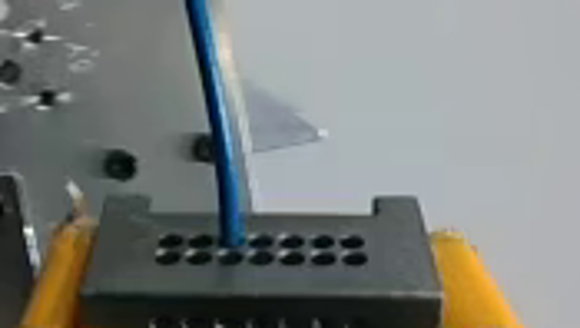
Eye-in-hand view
> Not the pixel distance, the real one: how far is the point at (551,94) from the point at (11,87)? (Unit: meters) Return JSON.
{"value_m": 0.206}
> Length of the straight line joining the point at (74,97) and the point at (535,260)? (Unit: meters) Return JSON.
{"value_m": 0.197}
> In terms of distance from the camera, by what margin does the point at (568,110) exceed the point at (11,87)? (Unit: meters) Return JSON.
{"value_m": 0.089}
> What depth does the camera see the point at (551,94) at? (Unit: meters) Return JSON.
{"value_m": 0.391}
> From the camera, how far is the point at (283,170)? (Unit: meters) Return JSON.
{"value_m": 0.356}
> Under 0.13 m from the camera, the point at (74,97)? Return JSON.
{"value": false}
> Checking: how far is the point at (326,54) from the point at (568,110)? (Unit: meters) Return JSON.
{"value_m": 0.104}
> Along the viewing direction, how far away is the point at (535,260)? (Unit: meters) Return JSON.
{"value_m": 0.402}
